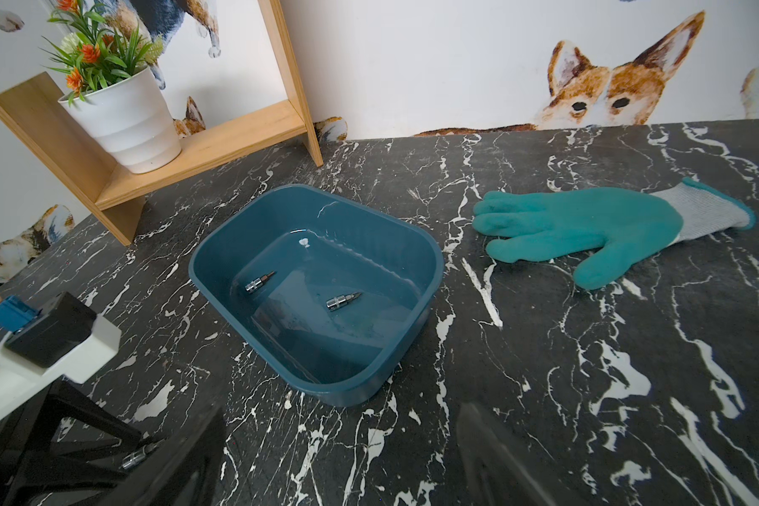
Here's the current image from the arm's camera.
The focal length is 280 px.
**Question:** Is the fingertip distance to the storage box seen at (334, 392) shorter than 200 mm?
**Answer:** Yes.

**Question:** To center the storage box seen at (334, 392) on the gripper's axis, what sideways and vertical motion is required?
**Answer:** Left by 6 mm; down by 67 mm.

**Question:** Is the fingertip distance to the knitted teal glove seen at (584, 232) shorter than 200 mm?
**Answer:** No.

